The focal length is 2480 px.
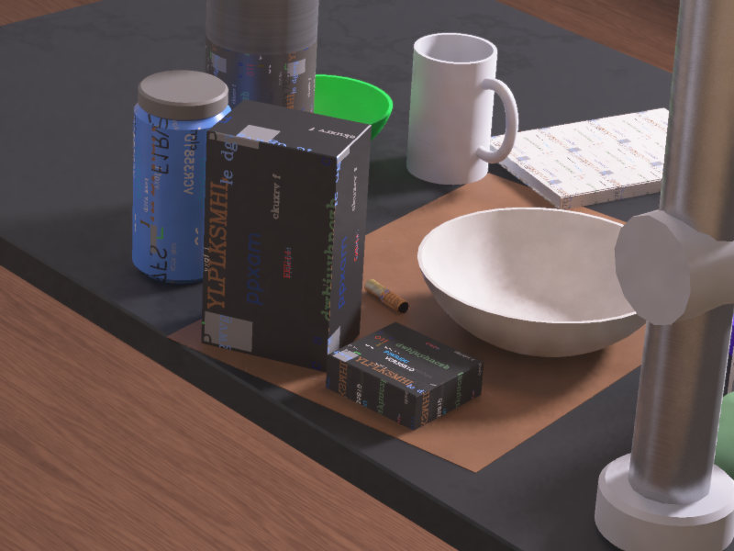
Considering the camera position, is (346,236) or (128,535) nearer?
(346,236)

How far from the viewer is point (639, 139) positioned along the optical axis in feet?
7.135

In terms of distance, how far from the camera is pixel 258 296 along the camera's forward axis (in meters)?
1.787

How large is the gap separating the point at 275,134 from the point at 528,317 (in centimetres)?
26.3

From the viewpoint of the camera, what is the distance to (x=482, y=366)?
1763 mm

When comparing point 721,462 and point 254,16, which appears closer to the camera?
point 721,462

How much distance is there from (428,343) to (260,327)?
0.123 meters

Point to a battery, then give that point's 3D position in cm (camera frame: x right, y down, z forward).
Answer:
(386,296), at (1.5, 1.6, 188.7)

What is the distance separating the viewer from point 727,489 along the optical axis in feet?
5.283

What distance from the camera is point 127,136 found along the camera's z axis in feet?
7.067

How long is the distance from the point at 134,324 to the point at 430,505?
0.322 m

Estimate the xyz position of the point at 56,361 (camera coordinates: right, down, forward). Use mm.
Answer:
(-450, 124, 3593)

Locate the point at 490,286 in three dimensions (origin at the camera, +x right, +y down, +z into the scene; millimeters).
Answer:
(95, 9, 1907)

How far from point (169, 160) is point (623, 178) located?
0.437 m

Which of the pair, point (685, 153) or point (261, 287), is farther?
point (261, 287)

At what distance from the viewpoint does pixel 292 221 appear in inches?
68.94

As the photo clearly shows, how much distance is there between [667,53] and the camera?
481.5 cm

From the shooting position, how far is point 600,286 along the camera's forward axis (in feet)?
6.254

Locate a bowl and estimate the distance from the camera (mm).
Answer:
[530, 279], 1920 mm
